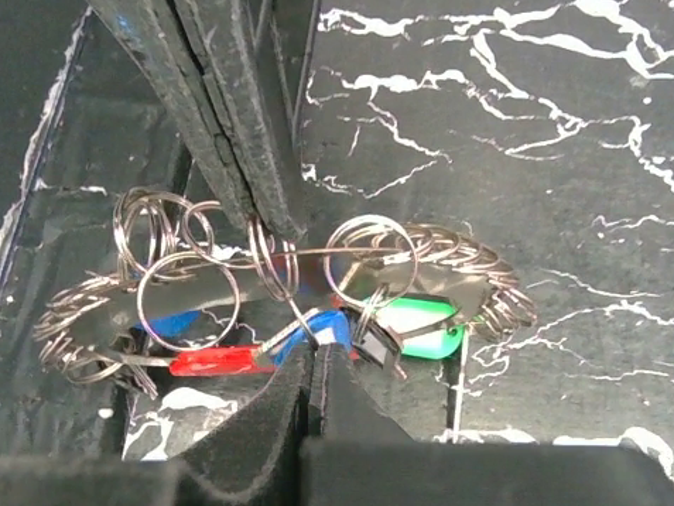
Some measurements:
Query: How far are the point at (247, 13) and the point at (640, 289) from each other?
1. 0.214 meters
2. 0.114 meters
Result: 1
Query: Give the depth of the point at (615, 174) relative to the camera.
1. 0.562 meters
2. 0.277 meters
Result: 2
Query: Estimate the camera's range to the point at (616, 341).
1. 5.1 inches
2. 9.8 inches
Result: 2
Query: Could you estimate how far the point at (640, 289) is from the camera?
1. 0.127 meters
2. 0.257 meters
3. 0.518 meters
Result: 2
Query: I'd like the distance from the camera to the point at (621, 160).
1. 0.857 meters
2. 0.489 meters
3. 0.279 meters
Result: 3
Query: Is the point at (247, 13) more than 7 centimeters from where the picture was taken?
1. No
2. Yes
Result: 2
